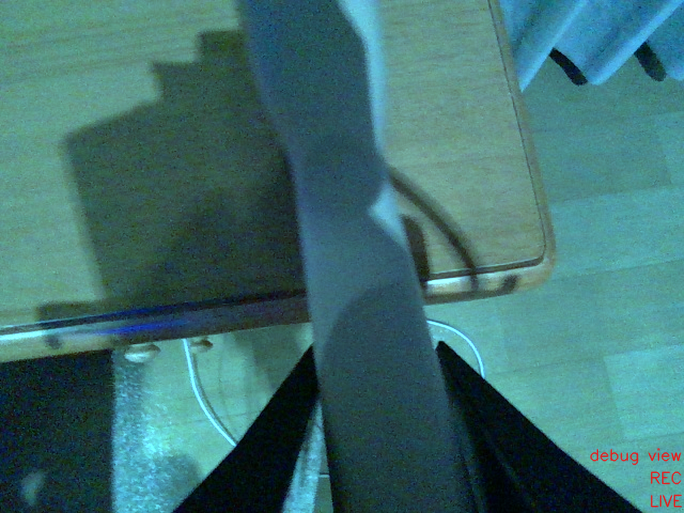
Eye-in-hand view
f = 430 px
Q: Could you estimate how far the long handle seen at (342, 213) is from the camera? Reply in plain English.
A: The distance from the camera to the long handle seen at (342, 213) is 3.6 inches.
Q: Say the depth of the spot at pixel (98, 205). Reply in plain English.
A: Looking through the camera, the spot at pixel (98, 205) is about 6.4 inches away.
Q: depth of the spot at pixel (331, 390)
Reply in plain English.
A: From the look of it, the spot at pixel (331, 390) is 3.1 inches from the camera.
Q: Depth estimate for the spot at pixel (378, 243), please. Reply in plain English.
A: The spot at pixel (378, 243) sits 3.5 inches from the camera.
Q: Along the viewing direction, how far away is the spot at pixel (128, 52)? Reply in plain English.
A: Relative to the camera, the spot at pixel (128, 52) sits at a depth of 6.9 inches.
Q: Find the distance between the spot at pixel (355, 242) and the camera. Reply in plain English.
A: The distance between the lens and the spot at pixel (355, 242) is 3.5 inches.
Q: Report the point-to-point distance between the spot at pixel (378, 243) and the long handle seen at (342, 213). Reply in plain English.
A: distance from the spot at pixel (378, 243) to the long handle seen at (342, 213) is roughly 0.4 inches
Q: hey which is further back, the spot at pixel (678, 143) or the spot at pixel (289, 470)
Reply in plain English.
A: As for the spot at pixel (678, 143) and the spot at pixel (289, 470), the farther away is the spot at pixel (678, 143).
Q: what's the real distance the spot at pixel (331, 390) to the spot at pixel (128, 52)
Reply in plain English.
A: Going straight from the spot at pixel (331, 390) to the spot at pixel (128, 52) covers 6.7 inches.
